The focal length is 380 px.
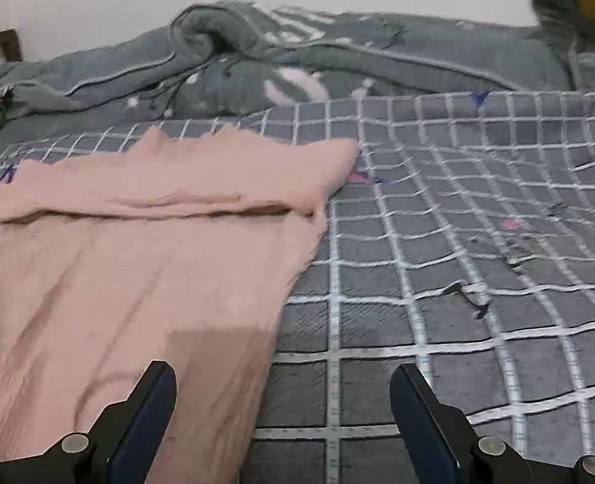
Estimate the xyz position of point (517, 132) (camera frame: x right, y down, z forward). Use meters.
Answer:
(0.299, -0.153, 0.443)

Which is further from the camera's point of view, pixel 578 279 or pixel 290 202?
pixel 290 202

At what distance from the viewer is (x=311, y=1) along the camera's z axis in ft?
2.636

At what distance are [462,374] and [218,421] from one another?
0.377 feet

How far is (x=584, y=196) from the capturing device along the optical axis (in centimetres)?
35.0

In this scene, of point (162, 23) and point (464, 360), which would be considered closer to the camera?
point (464, 360)

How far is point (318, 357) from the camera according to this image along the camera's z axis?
0.578ft

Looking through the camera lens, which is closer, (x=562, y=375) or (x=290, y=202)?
(x=562, y=375)

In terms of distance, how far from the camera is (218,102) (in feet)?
1.804

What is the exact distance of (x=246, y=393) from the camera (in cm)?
16.3

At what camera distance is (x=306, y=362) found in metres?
0.175

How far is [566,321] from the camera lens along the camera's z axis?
174 mm

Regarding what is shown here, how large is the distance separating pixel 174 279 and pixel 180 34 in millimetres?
507

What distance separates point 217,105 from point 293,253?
0.395m

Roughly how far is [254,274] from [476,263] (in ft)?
0.463

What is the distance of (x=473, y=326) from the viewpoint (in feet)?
0.594

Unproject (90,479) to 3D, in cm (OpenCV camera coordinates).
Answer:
(-4.3, 4.9, 5.9)

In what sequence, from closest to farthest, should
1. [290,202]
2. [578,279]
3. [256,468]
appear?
[256,468] → [578,279] → [290,202]

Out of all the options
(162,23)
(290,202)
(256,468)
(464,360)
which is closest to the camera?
(256,468)

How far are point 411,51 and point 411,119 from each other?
5.13 inches

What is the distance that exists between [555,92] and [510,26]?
43.8cm

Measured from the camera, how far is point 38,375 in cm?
16.7

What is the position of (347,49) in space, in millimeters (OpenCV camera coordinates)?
(76, -291, 523)
